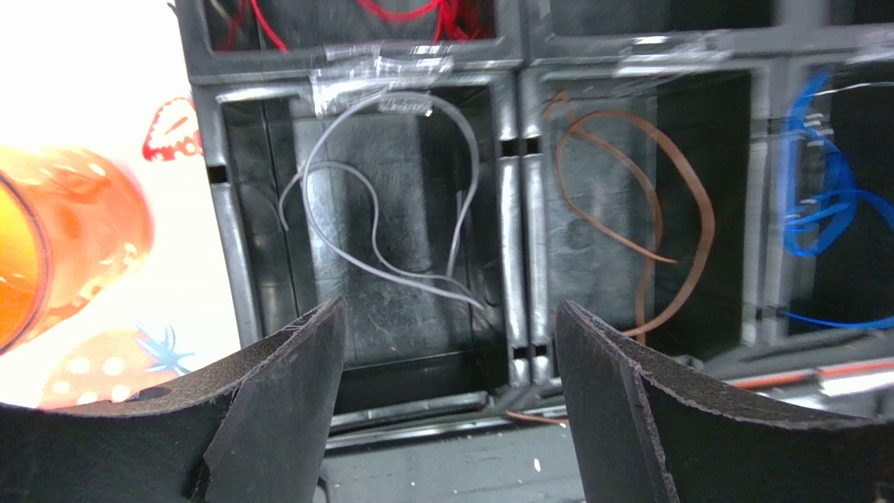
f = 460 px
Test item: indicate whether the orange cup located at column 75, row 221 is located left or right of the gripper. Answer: Left
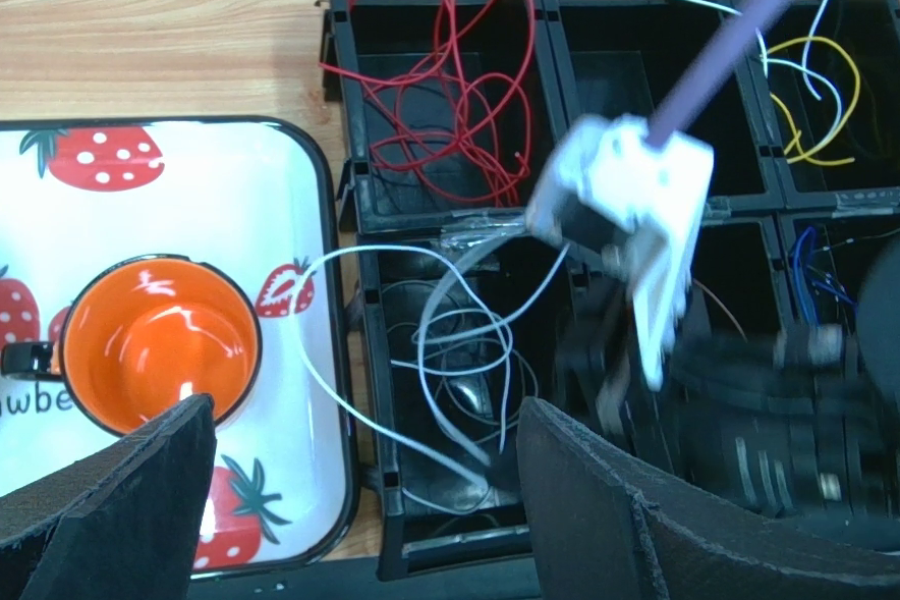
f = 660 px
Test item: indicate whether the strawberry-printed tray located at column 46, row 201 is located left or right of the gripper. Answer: Left
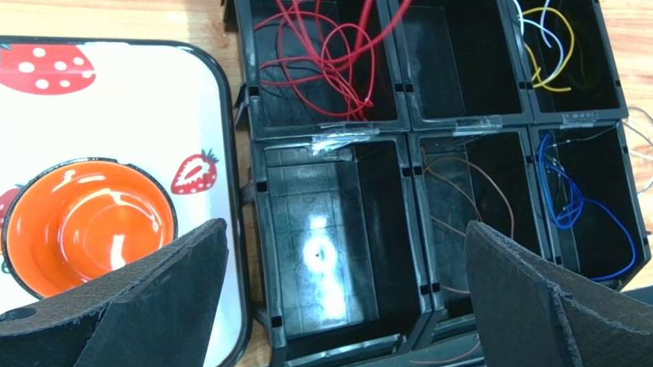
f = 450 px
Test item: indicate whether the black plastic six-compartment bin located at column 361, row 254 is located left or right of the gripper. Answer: Right
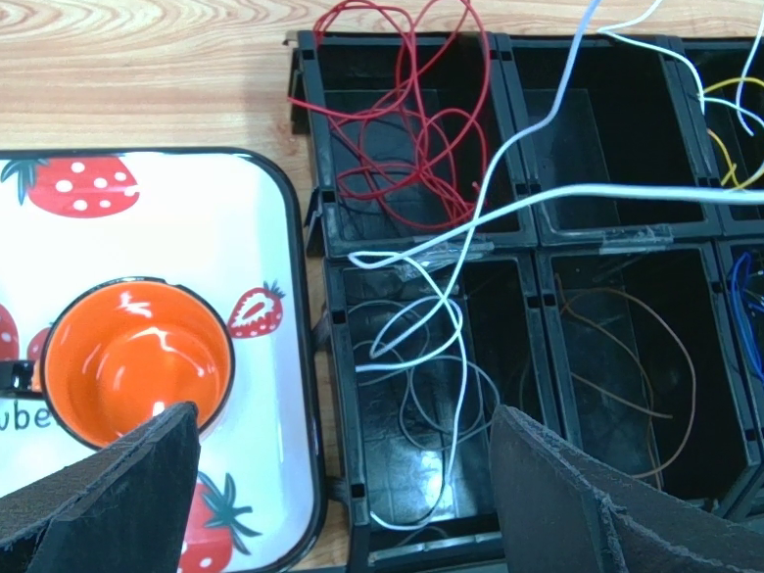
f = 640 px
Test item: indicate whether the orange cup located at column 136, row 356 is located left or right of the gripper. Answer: Left
